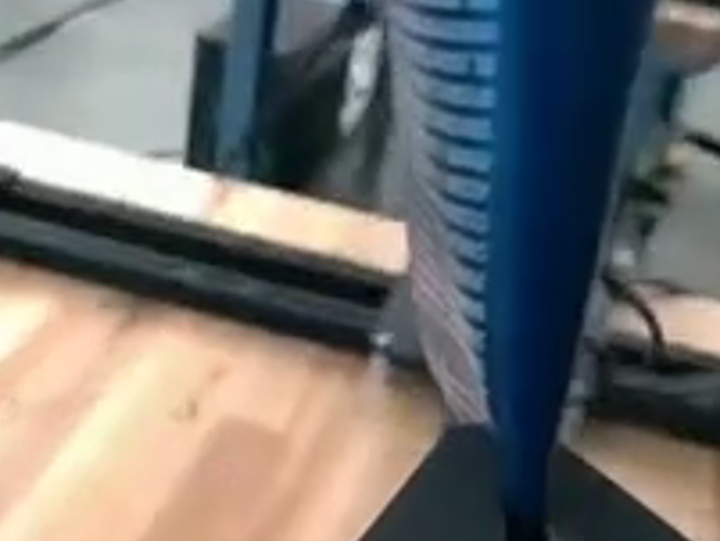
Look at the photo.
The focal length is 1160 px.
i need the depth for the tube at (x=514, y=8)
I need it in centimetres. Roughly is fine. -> About 9 centimetres from the camera.
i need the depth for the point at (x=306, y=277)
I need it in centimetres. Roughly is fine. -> About 73 centimetres from the camera.
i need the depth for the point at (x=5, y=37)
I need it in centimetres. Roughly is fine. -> About 391 centimetres from the camera.
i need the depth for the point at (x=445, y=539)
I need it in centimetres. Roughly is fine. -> About 8 centimetres from the camera.
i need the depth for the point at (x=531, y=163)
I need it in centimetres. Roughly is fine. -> About 9 centimetres from the camera.
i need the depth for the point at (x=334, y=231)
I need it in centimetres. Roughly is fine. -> About 82 centimetres from the camera.
